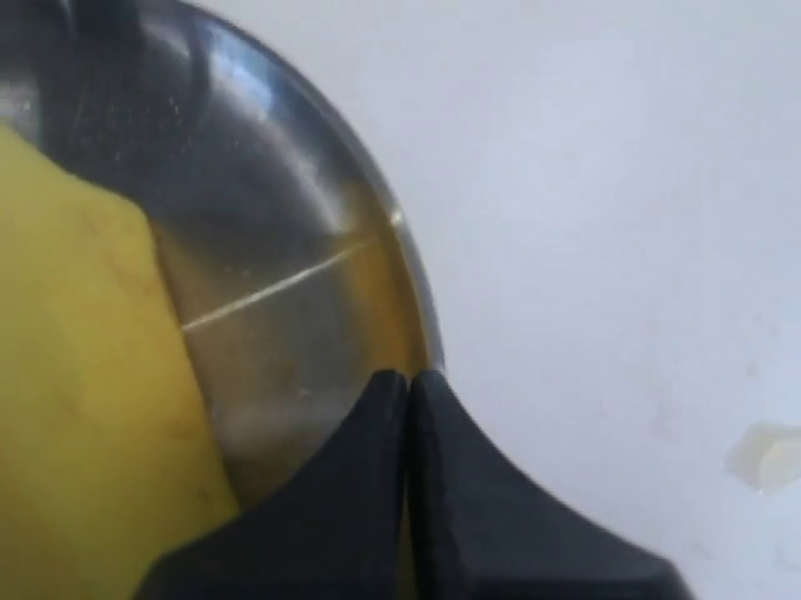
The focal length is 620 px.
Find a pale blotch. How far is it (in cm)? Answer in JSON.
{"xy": [765, 454], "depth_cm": 14.5}
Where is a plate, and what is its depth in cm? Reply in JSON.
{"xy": [288, 250], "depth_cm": 16.4}
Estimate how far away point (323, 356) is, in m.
0.16
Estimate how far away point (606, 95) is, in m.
0.17
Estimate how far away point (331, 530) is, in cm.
6.3
